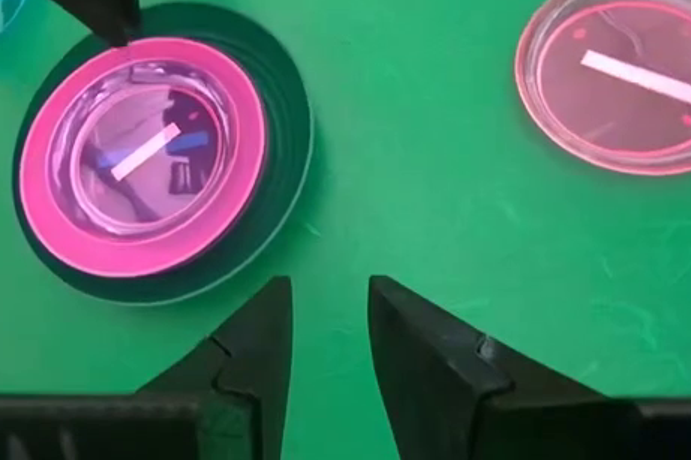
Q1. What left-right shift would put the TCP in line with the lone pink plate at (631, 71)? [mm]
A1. right 232 mm

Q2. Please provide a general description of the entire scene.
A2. The photo shows a green surface viewed from above, with two dark gripper fingers extending in from the bottom edge. At the left, a transparent pinkish dish sits on a bright pink plate, which rests on a dark green plate. Another transparent pink plate bearing a white strip is partly visible at the upper right.

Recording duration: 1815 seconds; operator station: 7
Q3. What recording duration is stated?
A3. 1815 seconds

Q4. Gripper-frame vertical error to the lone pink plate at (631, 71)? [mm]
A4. up 29 mm

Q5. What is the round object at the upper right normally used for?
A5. It is normally used for holding or serving food.

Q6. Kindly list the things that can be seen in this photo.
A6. In view are a dark green plate, a bright pink plate, two transparent pinkish dishes with white strips, dark gripper fingers, a dark object at the upper left, part of a blue item in the corner, and a green surface.

